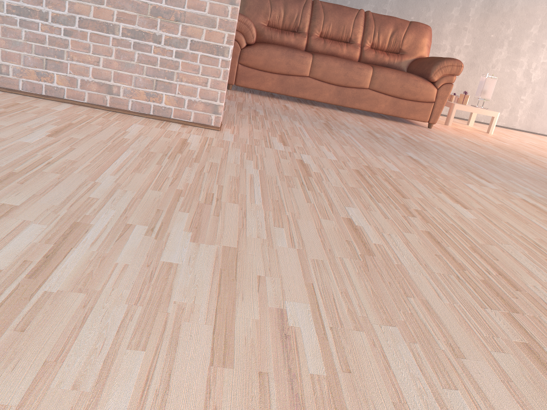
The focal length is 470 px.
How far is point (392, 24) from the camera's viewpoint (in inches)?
192

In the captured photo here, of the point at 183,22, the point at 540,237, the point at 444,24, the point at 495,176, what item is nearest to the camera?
the point at 540,237

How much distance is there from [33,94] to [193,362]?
207cm

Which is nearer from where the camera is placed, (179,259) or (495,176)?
(179,259)

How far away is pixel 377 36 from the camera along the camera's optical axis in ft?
15.9

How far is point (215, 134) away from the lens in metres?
2.33

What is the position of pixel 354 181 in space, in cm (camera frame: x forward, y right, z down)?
(199, 34, -10)

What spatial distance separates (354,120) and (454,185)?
1727 mm

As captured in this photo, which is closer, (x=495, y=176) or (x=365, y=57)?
(x=495, y=176)

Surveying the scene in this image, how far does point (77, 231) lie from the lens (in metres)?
1.07

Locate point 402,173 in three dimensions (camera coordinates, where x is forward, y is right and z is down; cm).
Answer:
(233, 64, -15)

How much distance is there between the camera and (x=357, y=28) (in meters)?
4.80

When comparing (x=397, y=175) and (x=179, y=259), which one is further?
(x=397, y=175)

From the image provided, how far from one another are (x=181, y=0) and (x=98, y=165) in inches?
42.9

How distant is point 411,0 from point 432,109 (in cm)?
204

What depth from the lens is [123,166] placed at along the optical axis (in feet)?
5.19

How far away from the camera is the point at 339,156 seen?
2.42 metres

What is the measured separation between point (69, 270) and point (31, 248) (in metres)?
0.12

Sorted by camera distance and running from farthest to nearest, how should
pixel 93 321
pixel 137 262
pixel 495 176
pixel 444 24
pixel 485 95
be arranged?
1. pixel 444 24
2. pixel 485 95
3. pixel 495 176
4. pixel 137 262
5. pixel 93 321

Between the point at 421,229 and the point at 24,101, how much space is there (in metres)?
1.86

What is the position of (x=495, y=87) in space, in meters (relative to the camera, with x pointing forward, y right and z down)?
(6.12, 2.87, -1.51)

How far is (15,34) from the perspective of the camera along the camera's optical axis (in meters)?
2.24

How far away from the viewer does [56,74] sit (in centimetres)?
231
